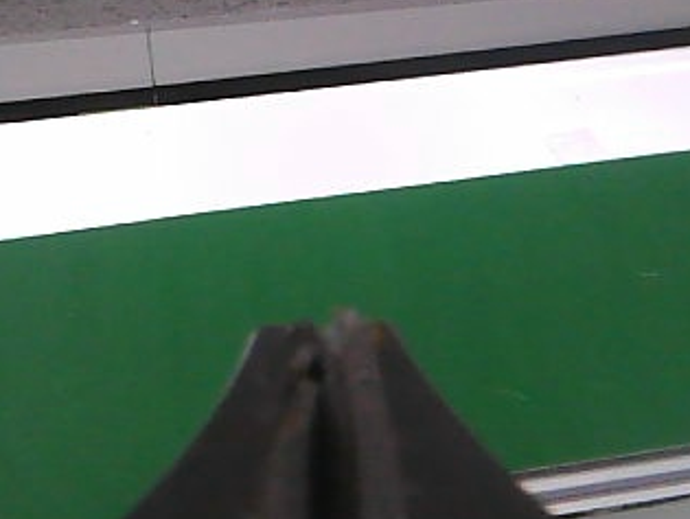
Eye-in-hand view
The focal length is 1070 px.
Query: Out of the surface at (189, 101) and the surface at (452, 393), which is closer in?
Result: Looking at the surface at (189, 101) and the surface at (452, 393), what sits nearer the lens is the surface at (452, 393).
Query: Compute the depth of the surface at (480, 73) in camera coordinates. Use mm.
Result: The surface at (480, 73) is at a depth of 650mm.
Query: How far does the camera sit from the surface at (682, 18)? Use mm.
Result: The surface at (682, 18) lies at roughly 660mm from the camera.
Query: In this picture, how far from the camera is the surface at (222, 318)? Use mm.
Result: The camera sees the surface at (222, 318) at a depth of 397mm.
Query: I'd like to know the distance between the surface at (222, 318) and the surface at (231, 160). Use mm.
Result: In the real scene, the surface at (222, 318) and the surface at (231, 160) are separated by 202mm, point to point.
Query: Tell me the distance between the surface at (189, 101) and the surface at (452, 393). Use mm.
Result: The distance from the surface at (189, 101) to the surface at (452, 393) is 332mm.
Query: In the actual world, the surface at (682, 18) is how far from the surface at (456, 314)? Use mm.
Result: distance from the surface at (682, 18) to the surface at (456, 314) is roughly 355mm
